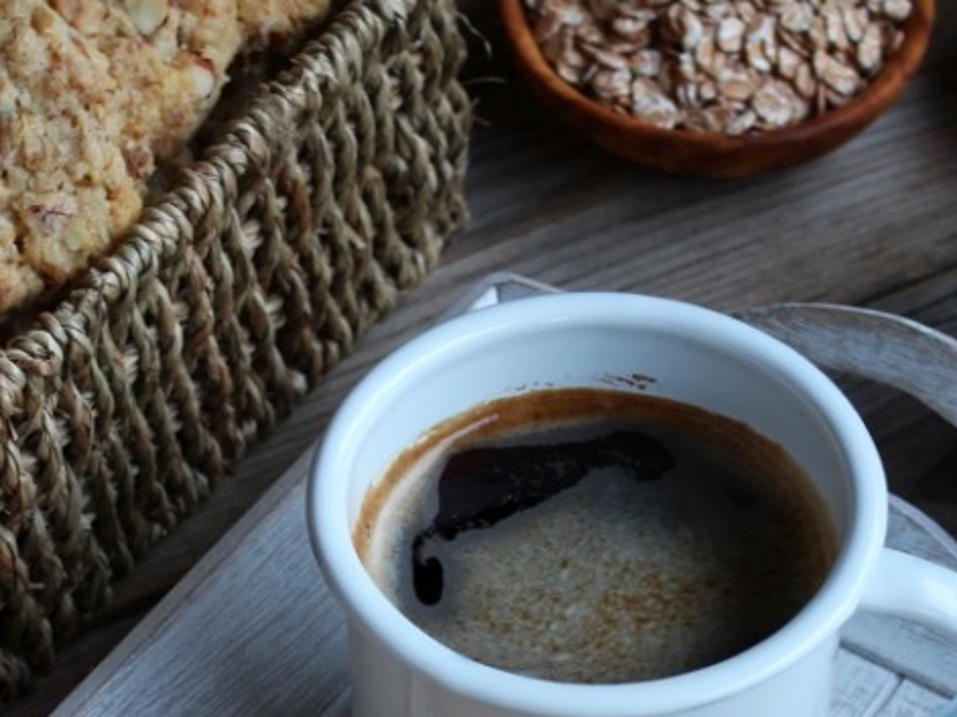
**Question:** I want to know how far the wooden bowl of rolled oats near (714, 11) is from the camera. Report lengths in centimeters. Use a full sentence.
**Answer:** From where the picture was taken, the wooden bowl of rolled oats near (714, 11) is about 74.1 cm away.

**Question:** How distant is the small wooden bowl near (706, 143) from the wooden bowl of rolled oats near (714, 11), in centimeters? Use a full sentence.
**Answer:** The distance separating the wooden bowl of rolled oats near (714, 11) and the small wooden bowl near (706, 143) is roughly 2.8 cm.

